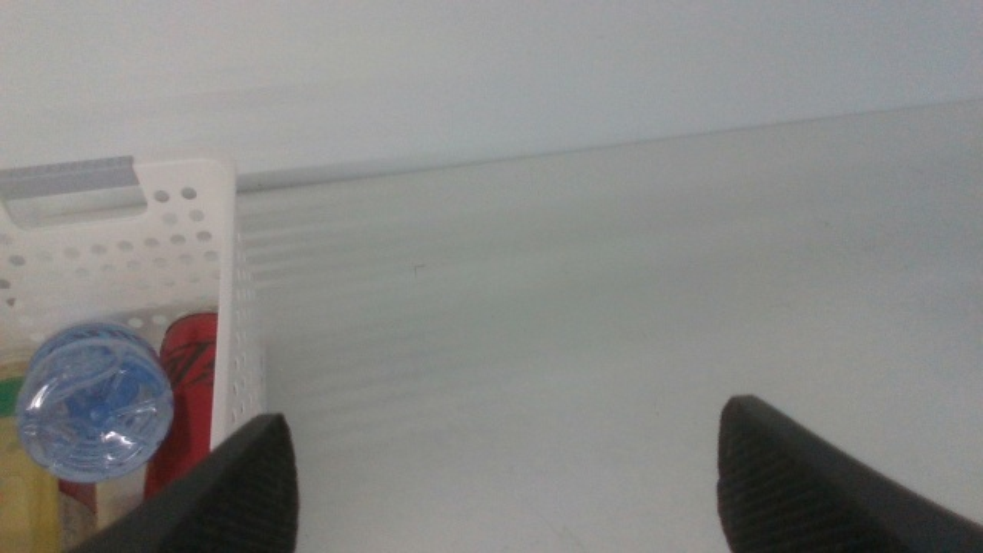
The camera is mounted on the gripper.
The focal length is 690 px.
shift to point the gripper at the yellow-liquid bottle at pixel column 23, row 495 (m; count right and down as positive)	(-0.221, +0.138)
gripper advance to level with the red can at pixel column 189, row 366 (m)	0.242
the red can at pixel column 189, row 366 lateral offset from jaws (m; count right as positive)	-0.170
